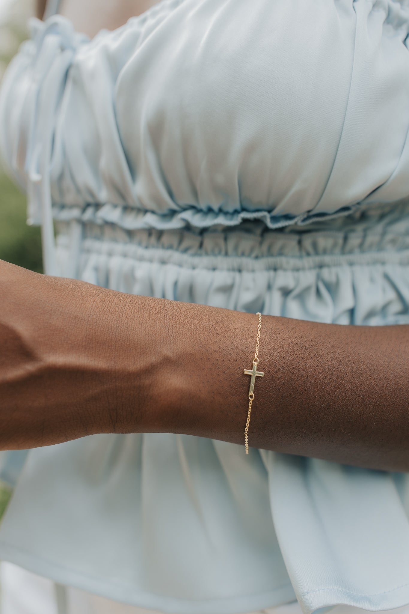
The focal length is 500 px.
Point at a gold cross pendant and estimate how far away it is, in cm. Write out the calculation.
Location: (253, 376)
Edge pixels: (250, 394), (254, 362)
Size in pixels = sqrt((254 - 250)**2 + (394 - 362)**2) = 32 px
True size ~ 1.3 cm
Distance = focal length * true size / size in pixels = 500 * 1.3 / 32 = 20.3 cm
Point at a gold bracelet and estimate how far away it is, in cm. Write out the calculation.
Location: (253, 381)
Edge pixels: (246, 454), (259, 311)
Size in pixels = sqrt((259 - 246)**2 + (454 - 311)**2) = 144 px
True size ~ 5.6 cm
Distance = focal length * true size / size in pixels = 500 * 5.6 / 144 = 19.4 cm
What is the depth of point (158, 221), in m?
0.240
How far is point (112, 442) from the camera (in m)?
0.241
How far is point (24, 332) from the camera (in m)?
0.182
